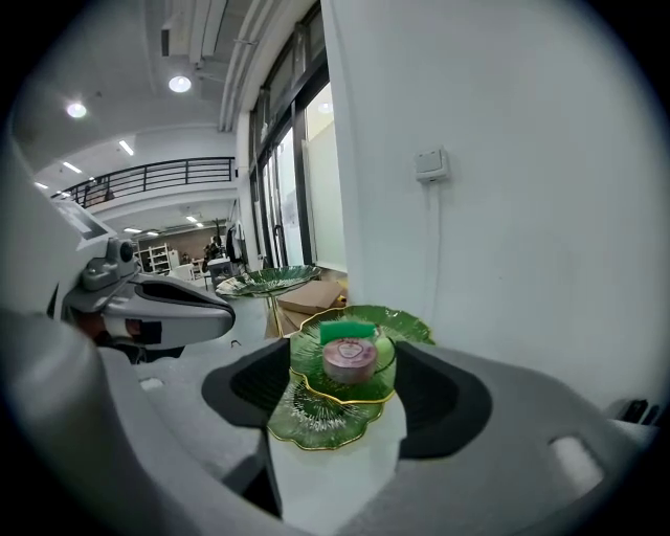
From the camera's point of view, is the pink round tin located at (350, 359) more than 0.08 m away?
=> yes
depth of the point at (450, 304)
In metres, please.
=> around 0.392 m
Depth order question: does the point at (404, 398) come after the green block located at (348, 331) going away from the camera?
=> no
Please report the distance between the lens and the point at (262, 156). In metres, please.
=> around 2.293 m
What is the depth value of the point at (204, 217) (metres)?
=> around 3.500 m
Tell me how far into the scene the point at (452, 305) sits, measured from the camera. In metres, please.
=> around 0.388 m
